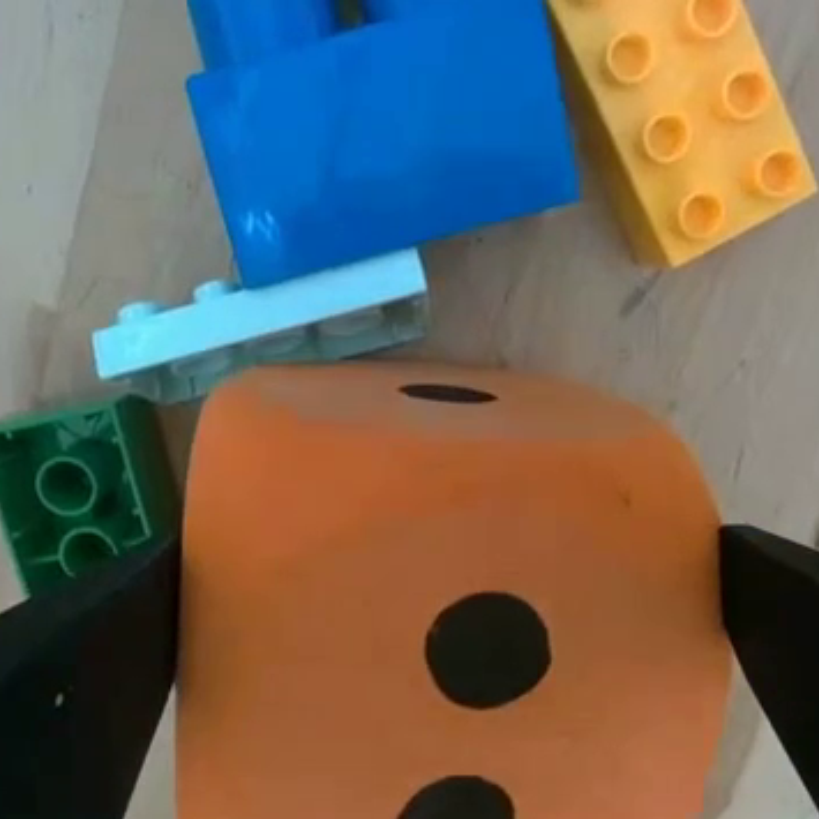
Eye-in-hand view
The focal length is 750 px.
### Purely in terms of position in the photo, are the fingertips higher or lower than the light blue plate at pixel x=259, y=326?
Lower.

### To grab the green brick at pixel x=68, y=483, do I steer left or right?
left

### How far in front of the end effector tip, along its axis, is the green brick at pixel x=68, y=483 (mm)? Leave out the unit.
41

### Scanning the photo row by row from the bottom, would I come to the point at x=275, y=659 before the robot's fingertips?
Yes.

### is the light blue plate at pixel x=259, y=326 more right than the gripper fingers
No.

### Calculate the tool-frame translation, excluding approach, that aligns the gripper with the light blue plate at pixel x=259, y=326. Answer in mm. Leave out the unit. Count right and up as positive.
-32, 25

